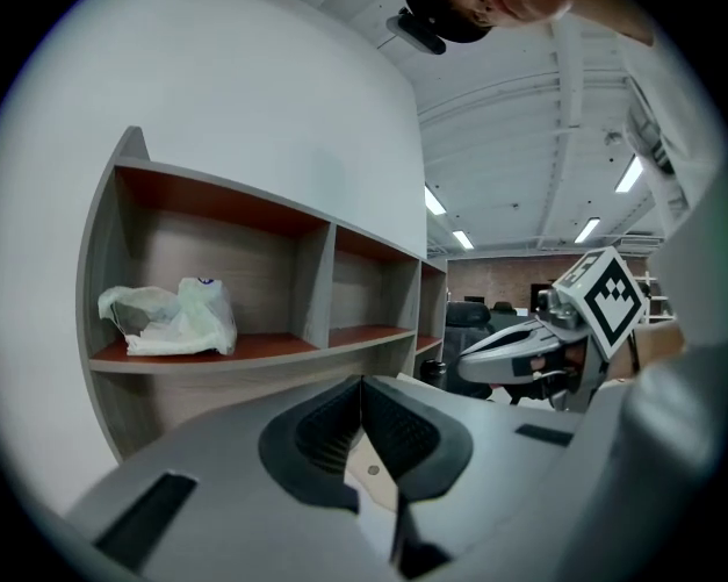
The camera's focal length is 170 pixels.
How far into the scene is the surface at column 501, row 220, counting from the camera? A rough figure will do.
roughly 116 inches
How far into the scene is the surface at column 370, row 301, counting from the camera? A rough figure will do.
roughly 21 inches
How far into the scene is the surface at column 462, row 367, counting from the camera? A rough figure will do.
roughly 6 inches
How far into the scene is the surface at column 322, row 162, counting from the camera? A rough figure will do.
roughly 16 inches
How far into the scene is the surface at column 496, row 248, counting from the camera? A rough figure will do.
roughly 164 inches
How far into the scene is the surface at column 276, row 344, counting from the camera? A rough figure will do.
roughly 10 inches
